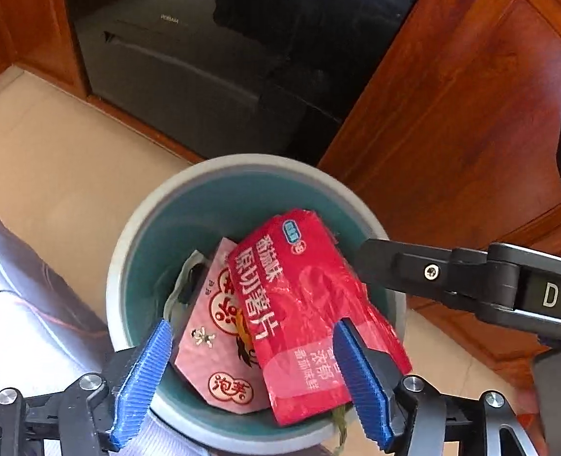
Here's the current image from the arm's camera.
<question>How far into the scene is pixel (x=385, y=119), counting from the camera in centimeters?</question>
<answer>35.1 cm</answer>
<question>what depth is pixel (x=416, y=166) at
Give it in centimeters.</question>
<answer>38.3 cm</answer>
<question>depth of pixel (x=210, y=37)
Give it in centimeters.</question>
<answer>36.7 cm</answer>
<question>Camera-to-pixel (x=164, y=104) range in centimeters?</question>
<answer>55.0 cm</answer>
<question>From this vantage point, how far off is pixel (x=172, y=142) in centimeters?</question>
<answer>65.3 cm</answer>
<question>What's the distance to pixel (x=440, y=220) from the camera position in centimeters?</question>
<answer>43.5 cm</answer>
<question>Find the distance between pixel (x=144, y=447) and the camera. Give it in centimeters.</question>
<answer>11.1 cm</answer>
